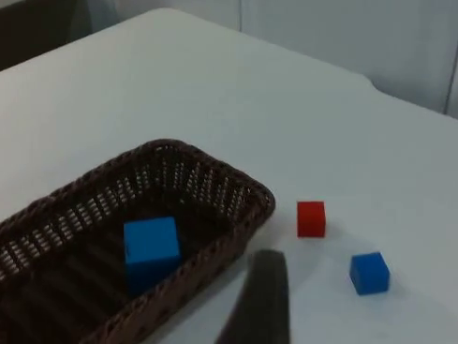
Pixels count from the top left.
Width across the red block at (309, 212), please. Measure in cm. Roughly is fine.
3 cm

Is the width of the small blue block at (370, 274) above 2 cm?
yes

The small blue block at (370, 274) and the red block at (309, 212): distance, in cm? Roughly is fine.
10 cm

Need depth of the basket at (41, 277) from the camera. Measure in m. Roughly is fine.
0.57 m

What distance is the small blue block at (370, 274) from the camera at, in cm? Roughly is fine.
54 cm

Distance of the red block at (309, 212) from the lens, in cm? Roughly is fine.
61 cm

